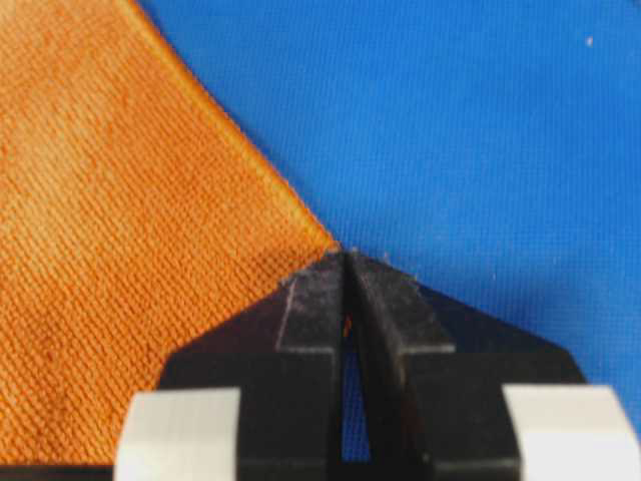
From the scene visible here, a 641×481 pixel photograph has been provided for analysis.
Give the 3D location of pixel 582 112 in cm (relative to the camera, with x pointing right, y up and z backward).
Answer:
(6.0, 3.1, -14.7)

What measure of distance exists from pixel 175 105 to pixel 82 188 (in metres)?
0.029

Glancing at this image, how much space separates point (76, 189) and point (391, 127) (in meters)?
0.072

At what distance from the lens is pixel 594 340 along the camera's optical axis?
138 millimetres

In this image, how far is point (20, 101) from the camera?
15.1 centimetres

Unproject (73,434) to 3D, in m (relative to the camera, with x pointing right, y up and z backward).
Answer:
(-0.050, -0.038, -0.134)

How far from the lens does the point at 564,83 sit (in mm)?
149

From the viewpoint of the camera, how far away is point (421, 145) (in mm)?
147

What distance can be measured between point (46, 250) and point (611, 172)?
12.6 cm

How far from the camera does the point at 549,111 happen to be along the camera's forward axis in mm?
148

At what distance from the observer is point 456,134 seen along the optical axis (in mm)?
148

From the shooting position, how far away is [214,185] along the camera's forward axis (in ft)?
0.482

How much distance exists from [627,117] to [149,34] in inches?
4.42

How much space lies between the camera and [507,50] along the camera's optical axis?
0.496 feet

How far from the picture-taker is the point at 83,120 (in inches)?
5.92

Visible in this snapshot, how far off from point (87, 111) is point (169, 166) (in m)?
0.024

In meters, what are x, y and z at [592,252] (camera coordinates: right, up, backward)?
(0.060, 0.000, -0.141)

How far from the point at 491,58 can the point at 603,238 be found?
0.159ft
